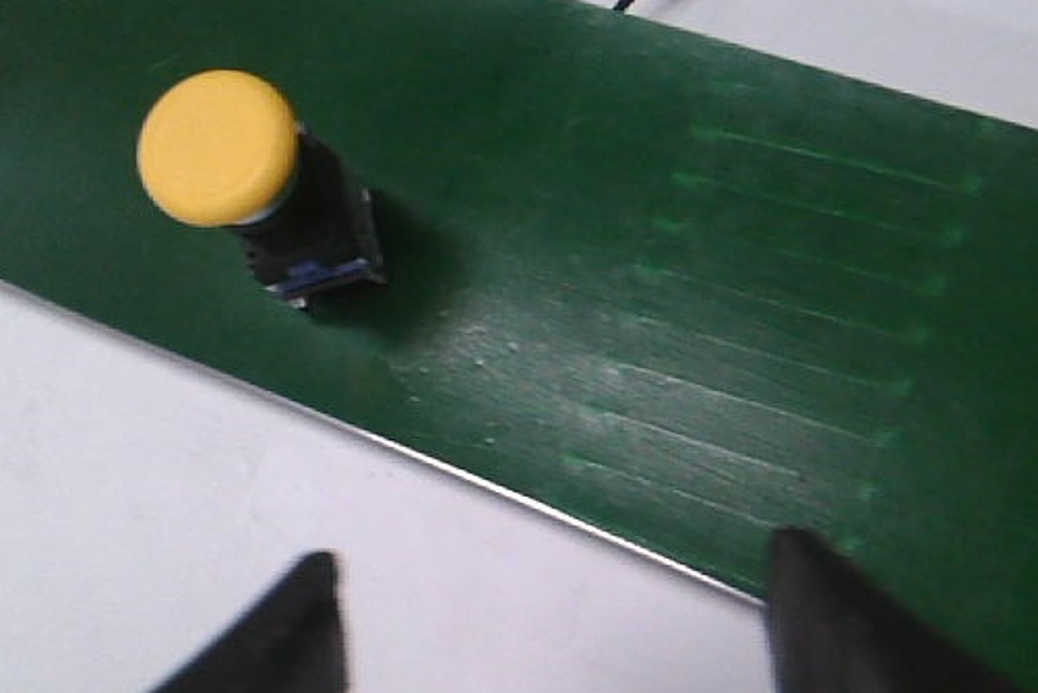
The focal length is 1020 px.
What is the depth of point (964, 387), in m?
0.27
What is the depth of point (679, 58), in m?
0.30
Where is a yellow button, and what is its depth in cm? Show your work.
Location: (218, 137)
Endpoints: (139, 148), (294, 148)
Span in pixels = 294 - 139 = 155 px
Real span ≈ 3.6 cm
Distance = focal length × real span / span in pixels = 1020 × 3.6 / 155 = 23.7 cm
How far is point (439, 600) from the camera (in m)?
0.35
